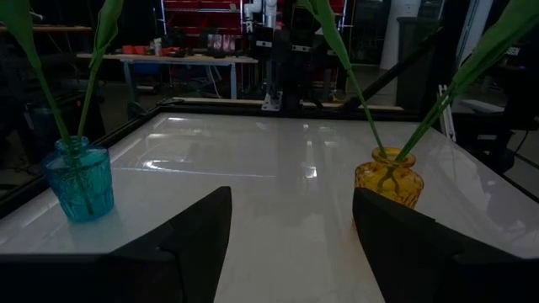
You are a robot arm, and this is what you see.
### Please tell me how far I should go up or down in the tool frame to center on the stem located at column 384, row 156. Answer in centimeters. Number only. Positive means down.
5

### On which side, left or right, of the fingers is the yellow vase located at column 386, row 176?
right

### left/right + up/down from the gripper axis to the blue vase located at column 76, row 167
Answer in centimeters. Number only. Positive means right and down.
[-23, 6]

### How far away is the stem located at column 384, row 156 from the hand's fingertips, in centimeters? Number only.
22

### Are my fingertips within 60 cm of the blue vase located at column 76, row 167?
yep

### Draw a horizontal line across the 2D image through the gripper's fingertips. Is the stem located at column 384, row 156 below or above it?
above

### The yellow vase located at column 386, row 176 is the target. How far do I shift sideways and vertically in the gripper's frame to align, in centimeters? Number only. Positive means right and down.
[11, 6]

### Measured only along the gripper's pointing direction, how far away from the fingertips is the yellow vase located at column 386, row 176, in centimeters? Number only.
17

